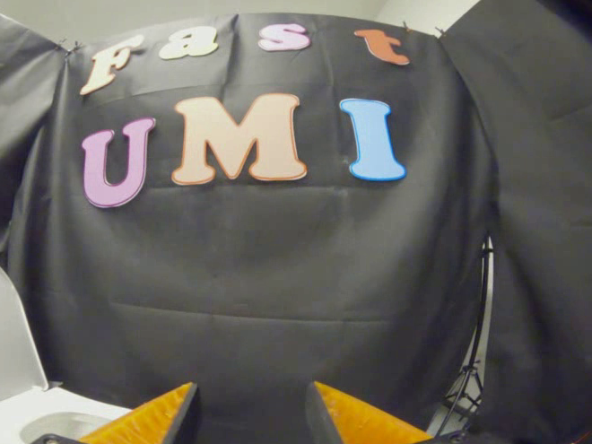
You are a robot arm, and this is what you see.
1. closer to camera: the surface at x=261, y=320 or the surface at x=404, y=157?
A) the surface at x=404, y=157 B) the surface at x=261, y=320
B)
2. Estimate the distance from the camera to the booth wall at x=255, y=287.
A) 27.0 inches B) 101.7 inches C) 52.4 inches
A)
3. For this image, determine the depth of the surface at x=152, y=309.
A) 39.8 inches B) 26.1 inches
B)
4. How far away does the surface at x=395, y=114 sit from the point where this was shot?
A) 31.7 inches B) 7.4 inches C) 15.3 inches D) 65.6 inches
A)
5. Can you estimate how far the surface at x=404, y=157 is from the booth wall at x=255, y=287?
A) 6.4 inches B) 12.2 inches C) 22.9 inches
C)
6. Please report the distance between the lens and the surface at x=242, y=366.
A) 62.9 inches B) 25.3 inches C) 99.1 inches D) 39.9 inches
B)
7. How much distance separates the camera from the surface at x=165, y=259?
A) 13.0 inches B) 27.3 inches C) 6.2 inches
B)
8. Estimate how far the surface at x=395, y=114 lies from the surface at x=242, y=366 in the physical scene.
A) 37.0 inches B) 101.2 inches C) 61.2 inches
A)
